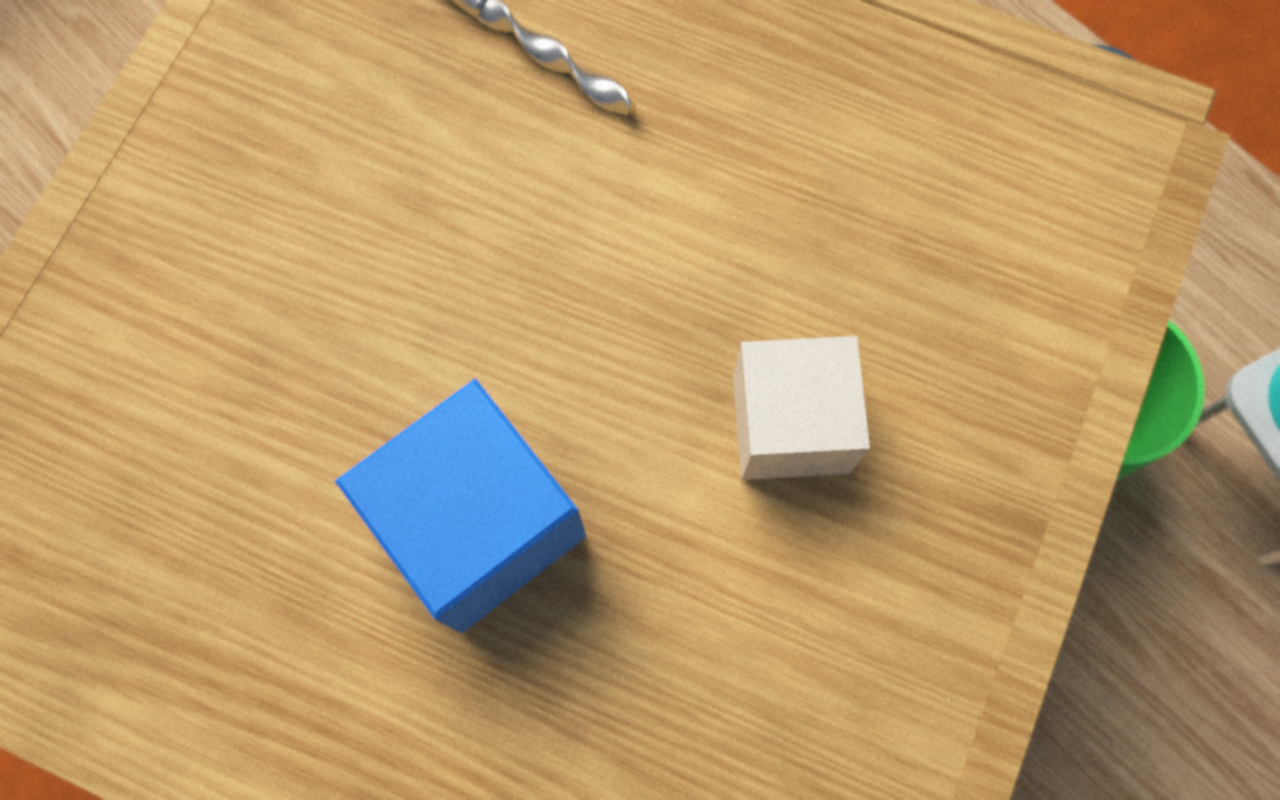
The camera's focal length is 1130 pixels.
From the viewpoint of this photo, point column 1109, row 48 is 61.2 cm away.
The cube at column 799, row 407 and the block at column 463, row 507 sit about 8.9 cm from each other.
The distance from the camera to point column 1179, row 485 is 60.6 cm.
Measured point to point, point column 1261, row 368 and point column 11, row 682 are 52.1 cm apart.
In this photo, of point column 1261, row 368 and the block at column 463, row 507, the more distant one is point column 1261, row 368.
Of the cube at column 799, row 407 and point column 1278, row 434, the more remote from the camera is point column 1278, row 434.
